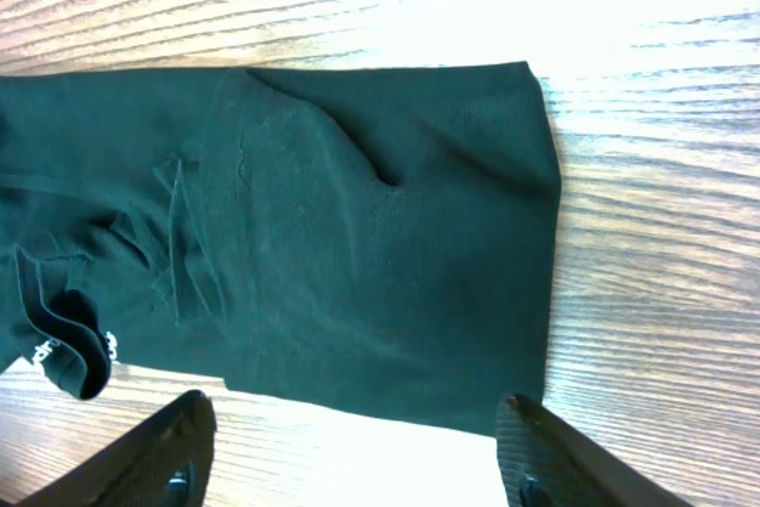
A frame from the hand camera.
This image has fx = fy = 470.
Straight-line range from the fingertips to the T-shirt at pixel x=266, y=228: 139 mm.
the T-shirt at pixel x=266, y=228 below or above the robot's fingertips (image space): Above.
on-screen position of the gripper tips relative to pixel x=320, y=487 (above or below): Above.
